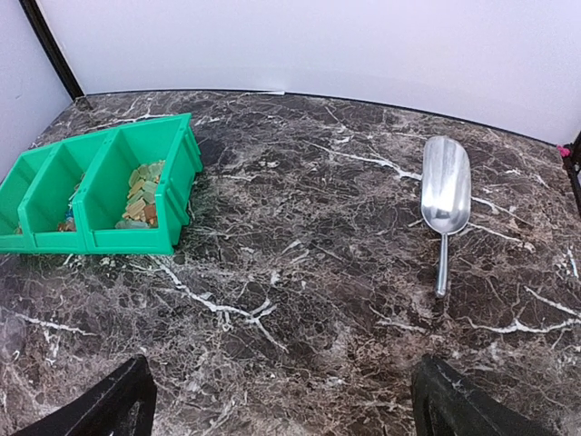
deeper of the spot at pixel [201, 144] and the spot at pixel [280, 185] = spot at pixel [201, 144]
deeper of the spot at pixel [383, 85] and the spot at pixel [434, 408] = spot at pixel [383, 85]
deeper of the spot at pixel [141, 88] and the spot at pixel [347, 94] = spot at pixel [141, 88]
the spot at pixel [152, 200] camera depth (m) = 0.396
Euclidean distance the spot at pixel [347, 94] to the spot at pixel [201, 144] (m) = 0.263
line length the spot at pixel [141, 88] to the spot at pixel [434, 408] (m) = 0.786
